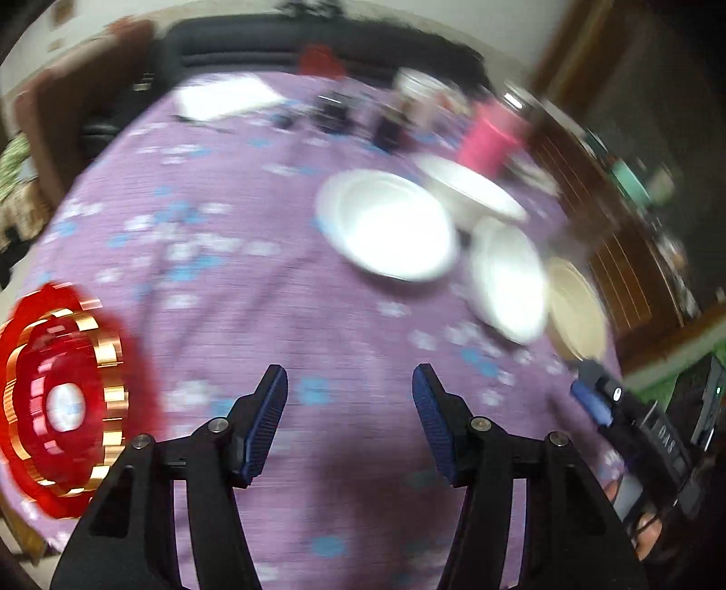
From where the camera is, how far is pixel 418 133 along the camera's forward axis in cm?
44.6

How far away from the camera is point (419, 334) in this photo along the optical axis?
0.842 ft

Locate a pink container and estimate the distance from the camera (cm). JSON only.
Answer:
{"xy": [486, 136], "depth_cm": 34.6}

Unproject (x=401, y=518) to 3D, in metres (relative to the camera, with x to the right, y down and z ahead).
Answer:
(0.043, 0.178, 0.170)

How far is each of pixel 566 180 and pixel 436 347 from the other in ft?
3.863

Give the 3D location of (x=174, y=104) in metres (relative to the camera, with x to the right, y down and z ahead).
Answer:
(-0.340, -0.376, 0.366)

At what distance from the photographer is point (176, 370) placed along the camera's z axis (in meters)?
0.190

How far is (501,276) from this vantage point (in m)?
0.254

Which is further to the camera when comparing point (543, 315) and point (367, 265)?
point (543, 315)

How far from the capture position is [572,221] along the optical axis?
12.16 inches

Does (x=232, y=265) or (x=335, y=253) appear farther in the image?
(x=335, y=253)

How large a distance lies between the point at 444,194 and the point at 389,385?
19.7 cm

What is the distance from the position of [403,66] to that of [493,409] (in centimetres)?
149.6

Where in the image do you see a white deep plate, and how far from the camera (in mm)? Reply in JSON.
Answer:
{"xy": [386, 223], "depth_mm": 306}

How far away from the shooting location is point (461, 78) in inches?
40.75

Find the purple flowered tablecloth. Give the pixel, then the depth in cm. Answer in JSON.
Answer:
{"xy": [254, 291], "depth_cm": 24.0}

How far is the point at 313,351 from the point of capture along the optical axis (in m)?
0.228

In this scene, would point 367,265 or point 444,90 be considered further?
point 444,90

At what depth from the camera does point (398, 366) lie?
0.237 meters

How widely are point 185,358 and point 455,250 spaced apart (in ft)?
1.016

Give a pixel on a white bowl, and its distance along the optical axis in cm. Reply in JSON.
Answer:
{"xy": [508, 277], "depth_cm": 26.6}

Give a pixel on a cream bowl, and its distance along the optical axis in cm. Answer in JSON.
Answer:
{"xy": [576, 313], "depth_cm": 31.2}

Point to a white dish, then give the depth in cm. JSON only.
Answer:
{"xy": [472, 186], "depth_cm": 33.8}
